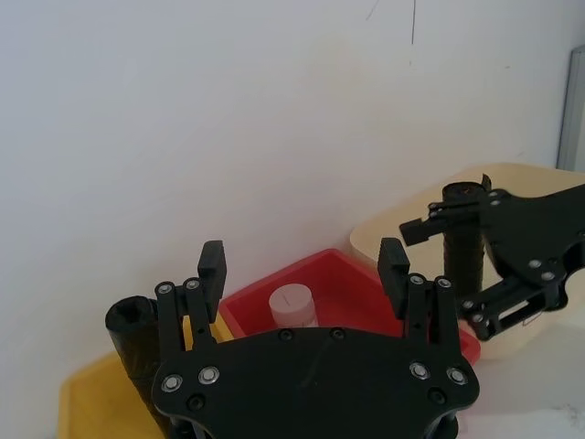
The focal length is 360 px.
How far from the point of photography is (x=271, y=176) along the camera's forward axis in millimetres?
444

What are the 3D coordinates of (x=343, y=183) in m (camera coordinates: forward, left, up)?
(0.510, -0.073, 0.053)

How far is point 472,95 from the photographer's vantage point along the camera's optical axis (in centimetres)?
58.7

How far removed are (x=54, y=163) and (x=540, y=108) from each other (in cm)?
83.7

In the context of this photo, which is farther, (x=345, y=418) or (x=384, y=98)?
(x=384, y=98)

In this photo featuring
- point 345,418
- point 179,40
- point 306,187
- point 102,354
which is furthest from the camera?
point 306,187

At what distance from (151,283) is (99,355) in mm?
102

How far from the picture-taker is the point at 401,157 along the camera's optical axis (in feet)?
1.828

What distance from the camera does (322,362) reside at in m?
0.107

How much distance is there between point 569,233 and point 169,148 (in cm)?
33.9

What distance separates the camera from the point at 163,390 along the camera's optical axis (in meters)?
0.103

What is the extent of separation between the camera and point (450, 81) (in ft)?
1.806

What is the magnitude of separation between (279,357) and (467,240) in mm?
185

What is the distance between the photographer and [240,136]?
410 mm

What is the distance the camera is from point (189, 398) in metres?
0.100

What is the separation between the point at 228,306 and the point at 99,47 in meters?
0.304

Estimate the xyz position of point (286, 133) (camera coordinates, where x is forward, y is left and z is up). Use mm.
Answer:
(440, 6, 106)

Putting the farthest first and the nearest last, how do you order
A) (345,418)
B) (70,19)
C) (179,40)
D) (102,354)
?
(102,354), (179,40), (70,19), (345,418)

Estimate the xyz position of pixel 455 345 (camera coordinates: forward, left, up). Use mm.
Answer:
(127, -59, -44)

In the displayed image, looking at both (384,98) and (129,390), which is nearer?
(129,390)

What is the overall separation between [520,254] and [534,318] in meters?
0.242

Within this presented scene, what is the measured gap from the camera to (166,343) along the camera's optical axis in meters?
0.132
